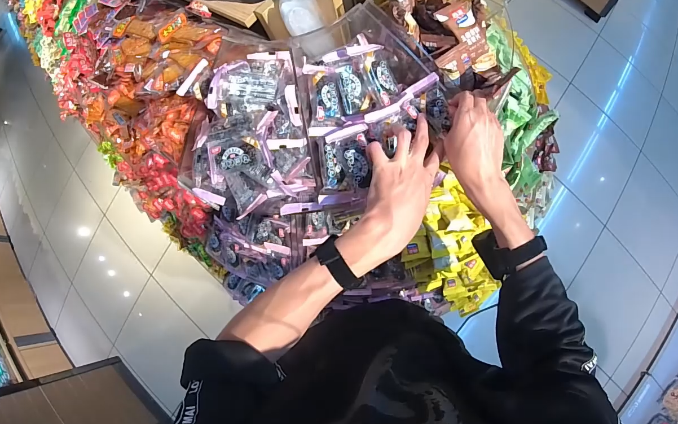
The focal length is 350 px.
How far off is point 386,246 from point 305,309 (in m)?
0.115

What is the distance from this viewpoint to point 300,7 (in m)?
0.424

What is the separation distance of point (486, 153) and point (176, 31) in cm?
51.6

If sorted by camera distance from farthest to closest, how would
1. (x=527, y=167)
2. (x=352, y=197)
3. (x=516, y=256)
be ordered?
(x=527, y=167)
(x=352, y=197)
(x=516, y=256)

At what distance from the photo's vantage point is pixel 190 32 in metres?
0.465

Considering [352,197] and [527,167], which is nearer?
[352,197]

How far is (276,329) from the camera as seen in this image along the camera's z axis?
1.180 feet

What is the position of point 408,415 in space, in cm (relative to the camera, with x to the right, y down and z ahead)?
(6.7, 19.8, 29.1)

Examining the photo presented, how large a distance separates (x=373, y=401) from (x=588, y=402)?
230 millimetres

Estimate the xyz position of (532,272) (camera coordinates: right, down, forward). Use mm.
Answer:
(239, 70, 374)

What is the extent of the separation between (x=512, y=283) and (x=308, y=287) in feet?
0.841

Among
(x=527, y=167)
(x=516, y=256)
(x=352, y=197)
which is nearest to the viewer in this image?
(x=516, y=256)

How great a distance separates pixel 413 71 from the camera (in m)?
0.526

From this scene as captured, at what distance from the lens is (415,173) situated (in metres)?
0.419

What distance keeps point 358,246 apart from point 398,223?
0.179ft

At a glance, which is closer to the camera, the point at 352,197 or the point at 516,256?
the point at 516,256

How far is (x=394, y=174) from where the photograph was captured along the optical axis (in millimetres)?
413

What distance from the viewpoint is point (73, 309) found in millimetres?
1955

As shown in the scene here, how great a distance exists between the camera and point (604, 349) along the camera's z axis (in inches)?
52.07

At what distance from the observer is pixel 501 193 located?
0.398 m

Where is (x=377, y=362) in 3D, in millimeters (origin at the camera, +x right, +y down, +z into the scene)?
(45, 178, 383)

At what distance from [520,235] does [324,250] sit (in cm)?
24.0

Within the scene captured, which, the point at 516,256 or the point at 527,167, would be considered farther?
the point at 527,167
